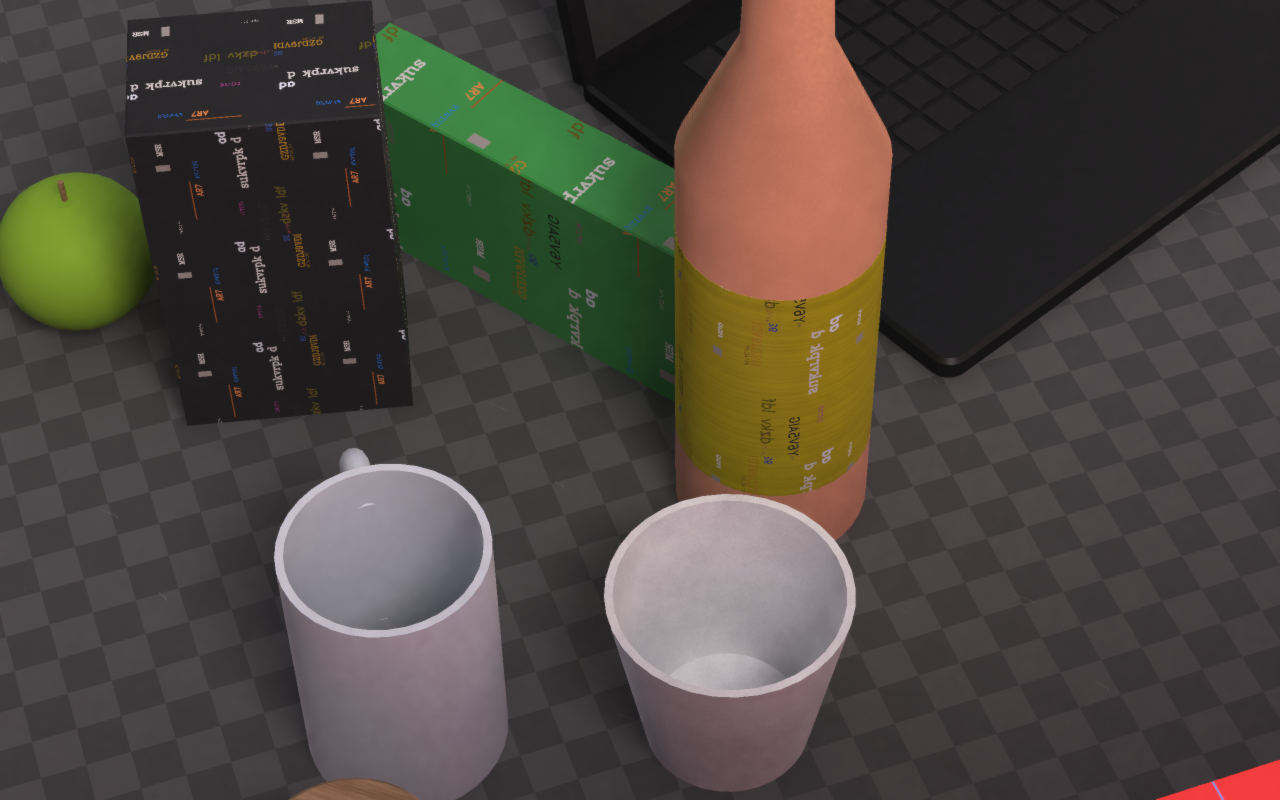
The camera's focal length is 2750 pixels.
- Depth reading at the mug at (x=387, y=577)? Report lengths in centimeters. Number only.
= 101.2
- I'm wondering how far the box at (x=532, y=207) is from the mug at (x=387, y=577). Report lengths in centimeters. Number only.
= 17.4
- How far does the camera sit from the point at (x=121, y=154)? Report lengths in centimeters. Number only.
= 122.5
- depth of the cup at (x=729, y=630)
Report lengths in centimeters. Number only.
= 103.3
- Is the point at (x=934, y=273) less than 66 centimeters from the camera? (Y/N)
= N
- Looking at this photo, would you say the point at (x=1140, y=221) is nearer to the camera than the point at (x=729, y=333)? (Y/N)
= N
